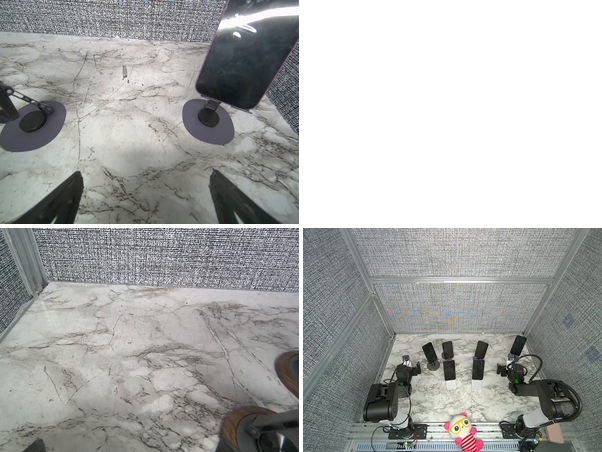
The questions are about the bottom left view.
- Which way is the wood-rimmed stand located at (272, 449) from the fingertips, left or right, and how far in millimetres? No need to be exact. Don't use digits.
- Right: one hundred thirty-five millimetres
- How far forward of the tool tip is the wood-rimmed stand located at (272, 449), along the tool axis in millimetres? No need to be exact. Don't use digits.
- Forty-four millimetres
